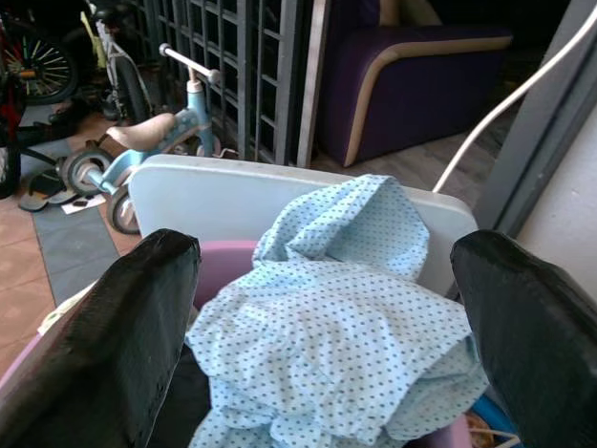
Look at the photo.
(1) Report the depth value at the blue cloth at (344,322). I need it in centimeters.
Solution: 28.6 cm
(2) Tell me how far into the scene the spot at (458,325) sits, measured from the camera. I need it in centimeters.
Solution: 27.9 cm
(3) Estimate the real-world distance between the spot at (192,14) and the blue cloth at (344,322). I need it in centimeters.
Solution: 142.9 cm
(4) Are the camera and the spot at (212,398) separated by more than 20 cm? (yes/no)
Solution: yes
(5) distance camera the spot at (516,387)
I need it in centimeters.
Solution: 7.6 cm
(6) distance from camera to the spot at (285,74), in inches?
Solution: 45.0 in
